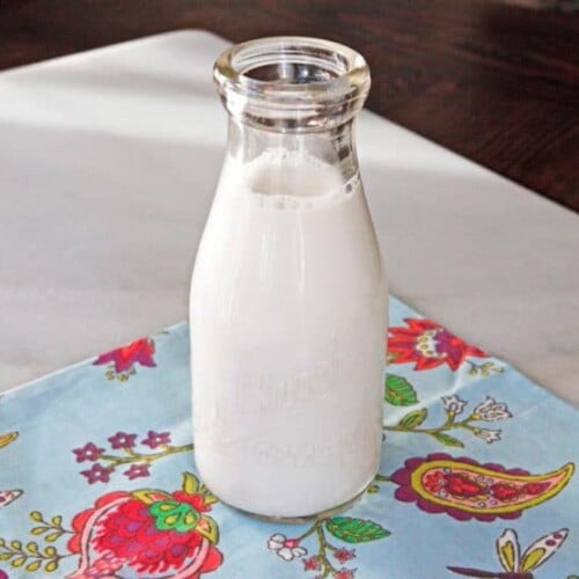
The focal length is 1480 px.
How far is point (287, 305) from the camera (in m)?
0.44
